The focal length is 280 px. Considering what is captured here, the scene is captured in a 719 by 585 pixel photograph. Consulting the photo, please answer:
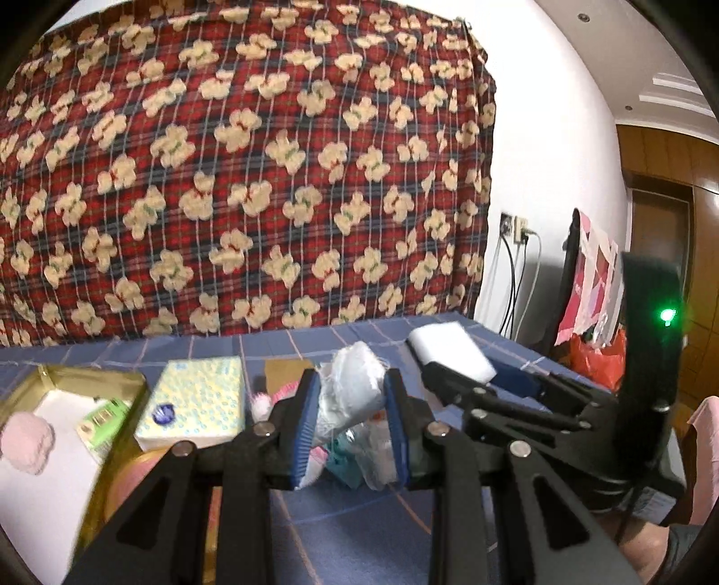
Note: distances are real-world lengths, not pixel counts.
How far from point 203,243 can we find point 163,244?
7.0 centimetres

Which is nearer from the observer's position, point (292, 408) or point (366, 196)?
point (292, 408)

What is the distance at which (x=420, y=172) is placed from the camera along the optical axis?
1.739 ft

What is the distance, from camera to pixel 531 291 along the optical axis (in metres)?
0.731

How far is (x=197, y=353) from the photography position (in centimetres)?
38.4

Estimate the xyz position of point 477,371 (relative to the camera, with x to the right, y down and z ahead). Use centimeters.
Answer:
(8.8, 4.5, 17.5)

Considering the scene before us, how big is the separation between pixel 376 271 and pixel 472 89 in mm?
579

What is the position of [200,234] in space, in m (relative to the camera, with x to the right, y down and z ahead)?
(-0.246, -0.119, 0.389)

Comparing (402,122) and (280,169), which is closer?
(280,169)

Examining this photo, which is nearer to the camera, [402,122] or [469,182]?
[402,122]

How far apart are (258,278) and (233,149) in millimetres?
233

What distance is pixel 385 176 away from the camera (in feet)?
1.690

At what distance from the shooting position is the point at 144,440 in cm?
15.3

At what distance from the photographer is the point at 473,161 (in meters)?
0.567

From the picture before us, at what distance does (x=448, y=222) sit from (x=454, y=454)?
64.3cm

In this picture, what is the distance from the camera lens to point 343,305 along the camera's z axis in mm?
570

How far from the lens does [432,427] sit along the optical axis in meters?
0.077

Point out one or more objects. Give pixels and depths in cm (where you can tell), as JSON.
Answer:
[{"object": "tissue pack", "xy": [197, 402], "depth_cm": 20.1}, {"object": "fluffy pink puff", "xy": [24, 443]}, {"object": "tin", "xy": [90, 375]}]
